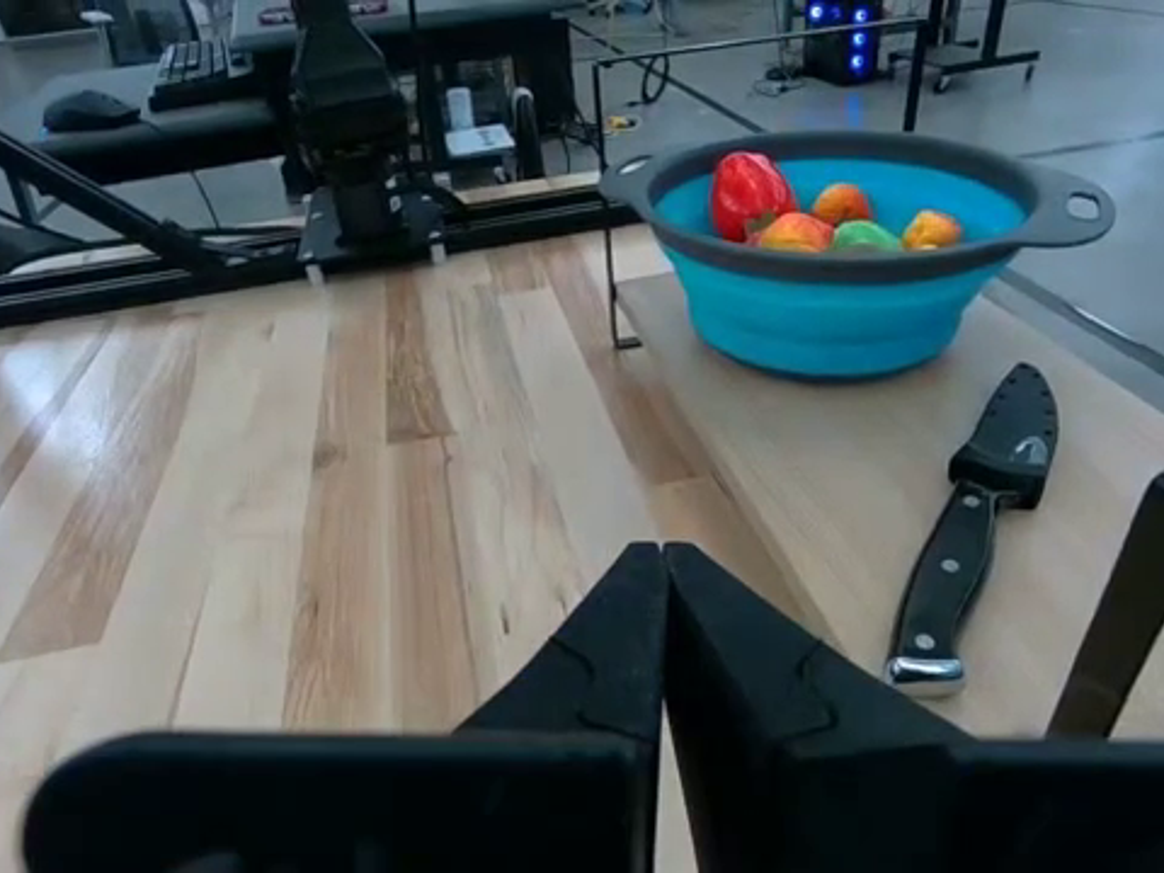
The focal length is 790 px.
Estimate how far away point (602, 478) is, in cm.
42.2
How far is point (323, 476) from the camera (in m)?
0.445
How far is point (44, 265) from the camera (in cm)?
73.8
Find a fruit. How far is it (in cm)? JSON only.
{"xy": [750, 192], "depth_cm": 43.5}
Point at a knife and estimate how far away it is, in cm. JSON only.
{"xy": [1000, 469], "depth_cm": 30.6}
